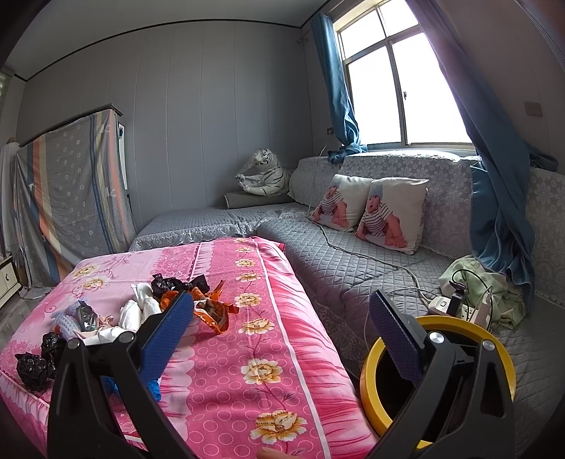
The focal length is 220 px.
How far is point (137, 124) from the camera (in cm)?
180.3
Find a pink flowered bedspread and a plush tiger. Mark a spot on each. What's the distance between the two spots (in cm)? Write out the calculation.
Pink flowered bedspread: at (271, 383), depth: about 20.3 cm
Plush tiger: at (271, 180), depth: about 227.0 cm
Offset across the image: about 70.0 cm
Depth offset = 227.0 - 20.3 = 206.7 cm
Distance = sqrt(offset across the image^2 + depth offset^2) = sqrt(70.0^2 + 206.7^2) = 218.2 cm
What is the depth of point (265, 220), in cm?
156.9
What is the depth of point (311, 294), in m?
0.770
